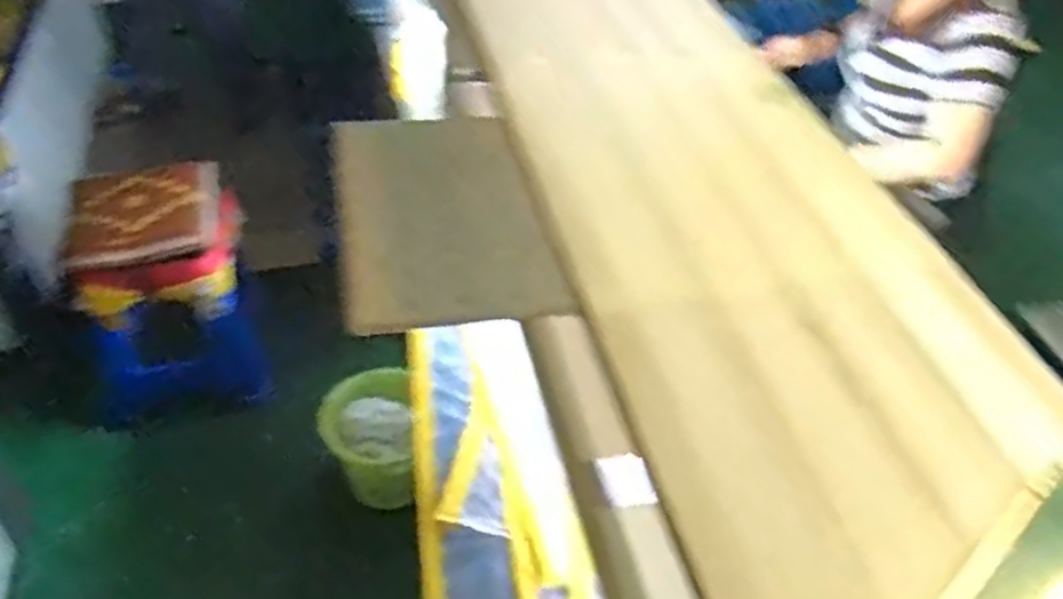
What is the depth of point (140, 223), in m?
1.700
